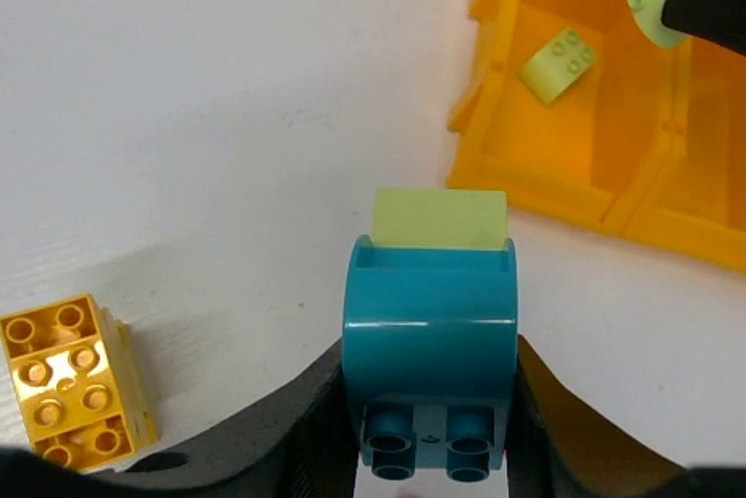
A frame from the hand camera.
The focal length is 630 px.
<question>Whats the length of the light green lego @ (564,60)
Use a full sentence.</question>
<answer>The longest visible dimension of the light green lego @ (564,60) is 2.0 inches.</answer>
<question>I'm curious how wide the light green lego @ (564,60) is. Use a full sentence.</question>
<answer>The estimated width of the light green lego @ (564,60) is 1.2 inches.</answer>
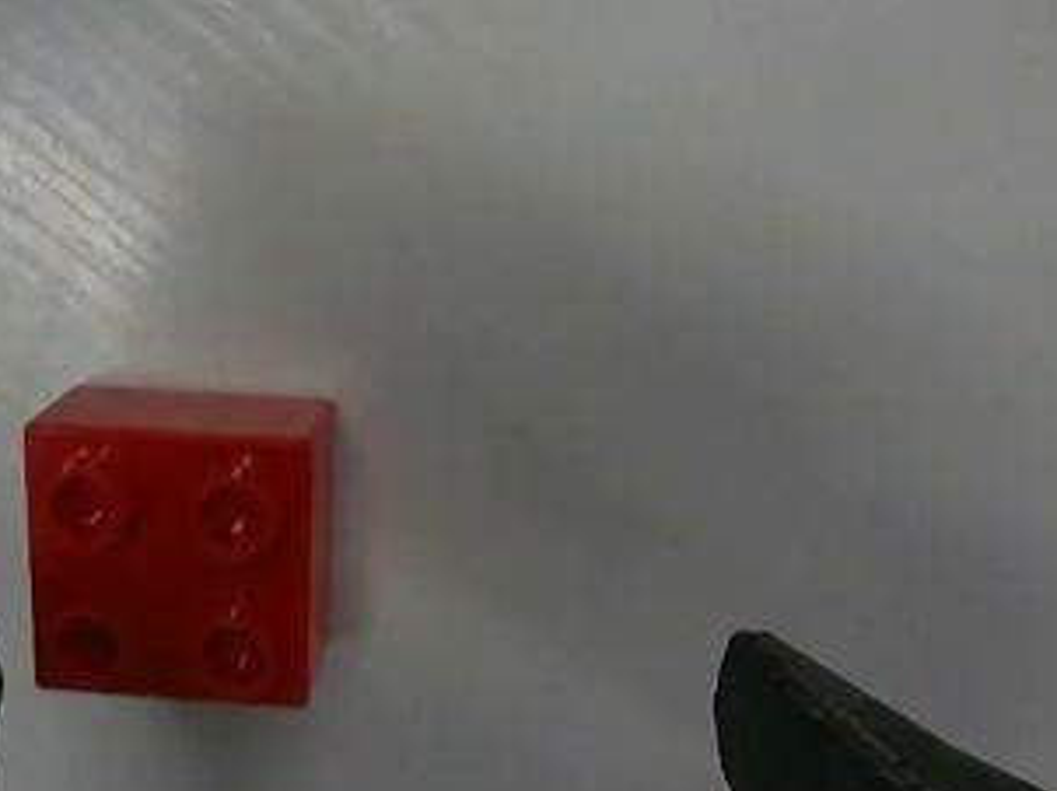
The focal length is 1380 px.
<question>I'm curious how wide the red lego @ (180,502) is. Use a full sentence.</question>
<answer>The estimated width of the red lego @ (180,502) is 1.3 inches.</answer>
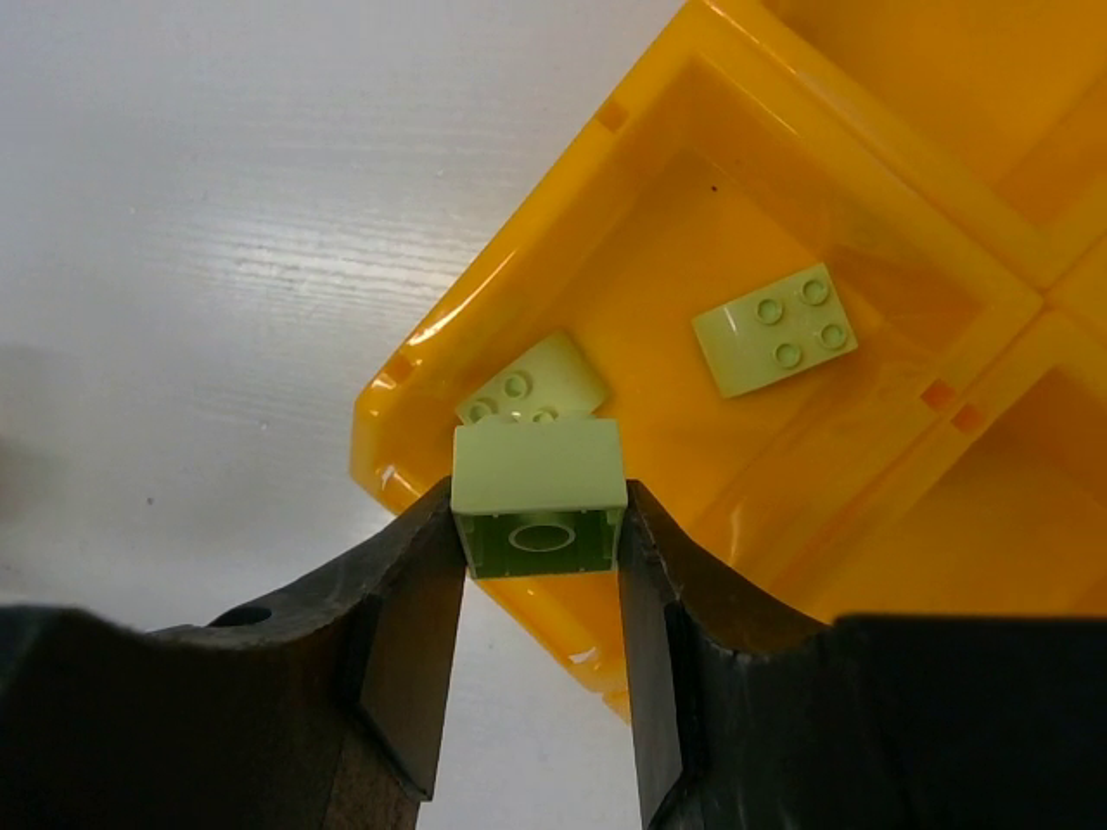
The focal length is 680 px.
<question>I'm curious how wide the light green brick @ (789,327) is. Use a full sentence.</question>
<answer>The estimated width of the light green brick @ (789,327) is 1.2 inches.</answer>
